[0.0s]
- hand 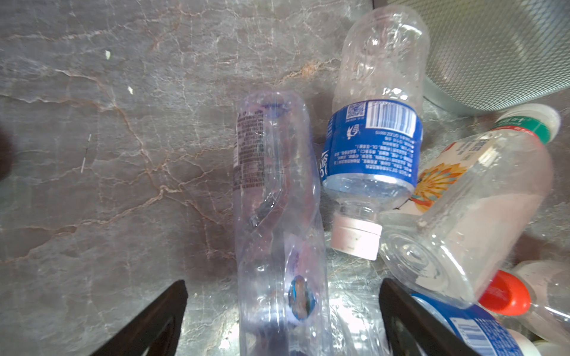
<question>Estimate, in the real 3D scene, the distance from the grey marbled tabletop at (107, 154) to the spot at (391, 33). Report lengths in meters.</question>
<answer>Roughly 0.209 m</answer>
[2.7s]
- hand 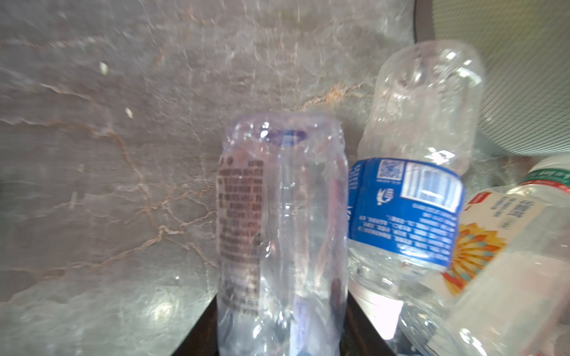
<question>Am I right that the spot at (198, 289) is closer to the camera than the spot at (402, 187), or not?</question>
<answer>No</answer>
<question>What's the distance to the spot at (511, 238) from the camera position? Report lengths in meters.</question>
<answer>Roughly 0.121 m</answer>
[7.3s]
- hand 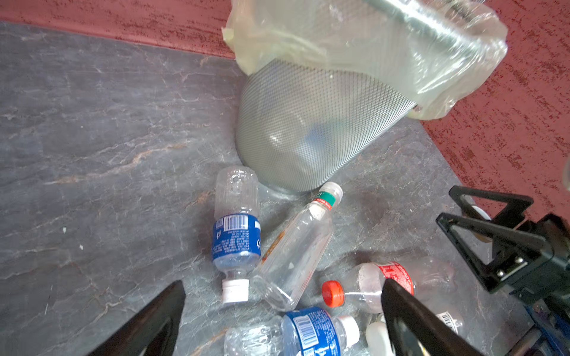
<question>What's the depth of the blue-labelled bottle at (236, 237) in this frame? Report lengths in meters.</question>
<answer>Roughly 0.241 m</answer>
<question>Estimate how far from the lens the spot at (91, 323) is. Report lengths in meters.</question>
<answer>Roughly 0.209 m</answer>
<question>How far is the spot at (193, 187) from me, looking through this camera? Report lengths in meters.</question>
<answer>Roughly 0.316 m</answer>
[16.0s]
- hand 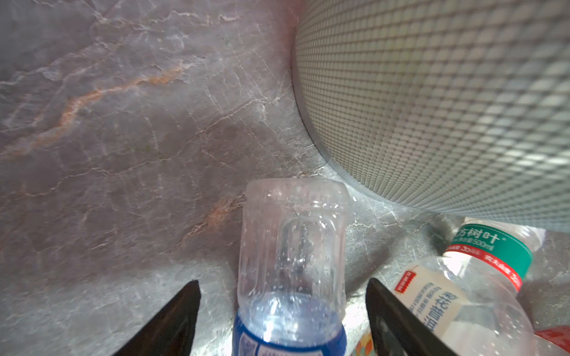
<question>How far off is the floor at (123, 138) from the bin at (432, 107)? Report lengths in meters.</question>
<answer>Roughly 0.175 m</answer>
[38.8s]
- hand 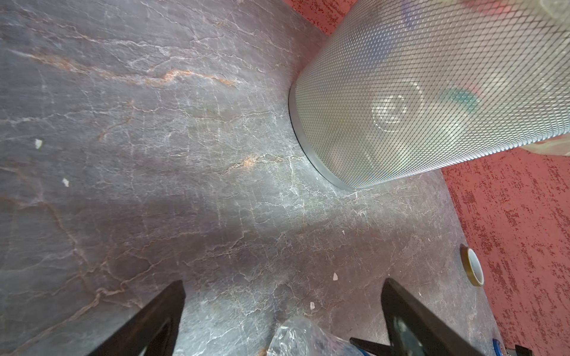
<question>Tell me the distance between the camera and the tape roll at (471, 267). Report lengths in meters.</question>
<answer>Roughly 0.518 m</answer>
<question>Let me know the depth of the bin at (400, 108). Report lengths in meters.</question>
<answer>Roughly 0.200 m</answer>
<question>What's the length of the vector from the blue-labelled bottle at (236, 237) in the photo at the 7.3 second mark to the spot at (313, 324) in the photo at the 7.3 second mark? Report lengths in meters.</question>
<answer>Roughly 0.127 m</answer>
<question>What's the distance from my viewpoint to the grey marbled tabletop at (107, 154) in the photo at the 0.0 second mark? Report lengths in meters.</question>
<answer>Roughly 0.138 m</answer>
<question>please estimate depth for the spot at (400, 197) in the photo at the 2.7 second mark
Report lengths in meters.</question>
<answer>Roughly 0.104 m</answer>
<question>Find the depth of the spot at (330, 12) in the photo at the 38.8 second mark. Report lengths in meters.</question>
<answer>Roughly 0.447 m</answer>
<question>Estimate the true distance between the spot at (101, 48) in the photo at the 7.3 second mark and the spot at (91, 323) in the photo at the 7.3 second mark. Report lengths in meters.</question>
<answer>Roughly 0.437 m</answer>
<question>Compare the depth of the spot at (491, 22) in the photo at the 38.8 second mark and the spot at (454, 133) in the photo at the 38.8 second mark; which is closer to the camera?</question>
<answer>The spot at (491, 22) in the photo at the 38.8 second mark</answer>
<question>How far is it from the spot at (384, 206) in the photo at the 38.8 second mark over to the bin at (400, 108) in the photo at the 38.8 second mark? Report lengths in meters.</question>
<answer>Roughly 0.224 m</answer>
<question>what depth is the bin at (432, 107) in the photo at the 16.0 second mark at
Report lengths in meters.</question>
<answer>Roughly 0.073 m</answer>
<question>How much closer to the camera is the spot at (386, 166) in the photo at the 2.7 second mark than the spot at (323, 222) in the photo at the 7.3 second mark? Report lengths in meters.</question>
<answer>0.181 m</answer>
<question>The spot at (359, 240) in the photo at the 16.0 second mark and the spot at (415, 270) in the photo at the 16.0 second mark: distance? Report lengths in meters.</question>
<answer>Roughly 0.042 m</answer>
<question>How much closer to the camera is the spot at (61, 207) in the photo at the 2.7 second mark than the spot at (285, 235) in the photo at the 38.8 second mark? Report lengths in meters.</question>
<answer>0.109 m</answer>
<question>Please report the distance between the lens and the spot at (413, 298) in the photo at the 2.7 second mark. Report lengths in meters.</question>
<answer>Roughly 0.121 m</answer>
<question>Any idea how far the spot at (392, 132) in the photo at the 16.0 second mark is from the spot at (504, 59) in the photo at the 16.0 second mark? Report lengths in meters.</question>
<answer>Roughly 0.042 m</answer>
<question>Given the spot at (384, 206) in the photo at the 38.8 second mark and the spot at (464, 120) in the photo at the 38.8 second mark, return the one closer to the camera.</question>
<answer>The spot at (464, 120) in the photo at the 38.8 second mark</answer>
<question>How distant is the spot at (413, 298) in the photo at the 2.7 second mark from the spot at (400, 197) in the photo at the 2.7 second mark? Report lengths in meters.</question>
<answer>Roughly 0.064 m</answer>
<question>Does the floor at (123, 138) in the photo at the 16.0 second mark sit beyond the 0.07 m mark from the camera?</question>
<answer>Yes</answer>
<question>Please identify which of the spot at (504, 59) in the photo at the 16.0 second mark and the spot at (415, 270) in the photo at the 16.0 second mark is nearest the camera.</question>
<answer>The spot at (504, 59) in the photo at the 16.0 second mark</answer>
